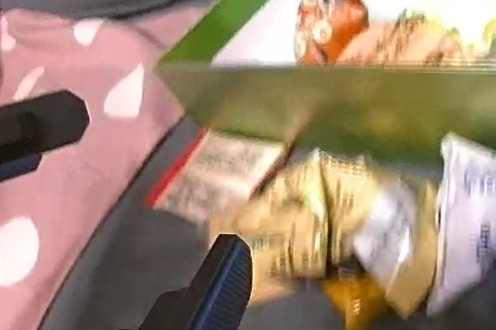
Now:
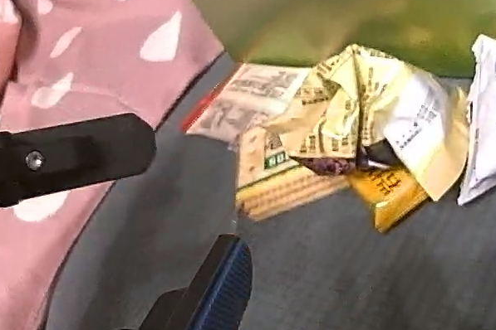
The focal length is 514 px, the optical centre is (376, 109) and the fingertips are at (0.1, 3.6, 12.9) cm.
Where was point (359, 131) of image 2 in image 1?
[328, 245]
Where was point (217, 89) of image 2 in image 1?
[182, 158]
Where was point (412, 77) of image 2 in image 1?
[380, 190]
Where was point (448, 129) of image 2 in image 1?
[416, 240]
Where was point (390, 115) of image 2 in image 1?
[358, 230]
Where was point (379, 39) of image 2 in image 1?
[343, 126]
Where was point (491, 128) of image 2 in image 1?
[459, 244]
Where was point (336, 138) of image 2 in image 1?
[306, 254]
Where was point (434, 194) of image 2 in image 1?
[402, 307]
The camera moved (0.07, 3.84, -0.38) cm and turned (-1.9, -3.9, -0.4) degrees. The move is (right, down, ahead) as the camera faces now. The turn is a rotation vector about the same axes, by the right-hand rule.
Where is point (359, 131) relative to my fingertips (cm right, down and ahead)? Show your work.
In image 1: (328, 245)
Lens distortion: small
Without the rotation = (328, 245) rotated by (1.9, 3.9, 0.4) degrees = (362, 226)
Disparity in y = 226 − 131 = 95 px
Pixels from centre = 226 − 109 = 117 px
Depth = (focal length × move down − pixels from centre × move ahead) / disparity = (514 × 3.84 − 117 × (-0.38)) / 95 = (1973.76 − (-44.46)) / 95 = 2018.22 / 95 = 21.2 cm
Right of the camera = (x − centre x) × depth / focal length = (359 − 376) × 21.2 / 514 = -0.7 cm
Down from the camera = (y − centre y) × depth / focal length = (131 − 109) × 21.2 / 514 = 0.9 cm
Offset = (right, down, depth) − fingertips = (-0.7, 0.9, 21.2) − (0.1, 3.6, 12.9) = (-0.8, -2.7, 8.3) cm
Between the fingers? no
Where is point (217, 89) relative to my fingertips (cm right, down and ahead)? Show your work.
In image 1: (182, 158)
Lens distortion: too large to triangulate
Depth ≈ 36.6 cm
Right of the camera ≈ -11.8 cm
Down from the camera ≈ -1.5 cm
Offset = (right, down, depth) − fingertips = (-11.8, -1.5, 36.6) − (0.1, 3.6, 12.9) = (-11.9, -5.1, 23.7) cm
Between the fingers? no
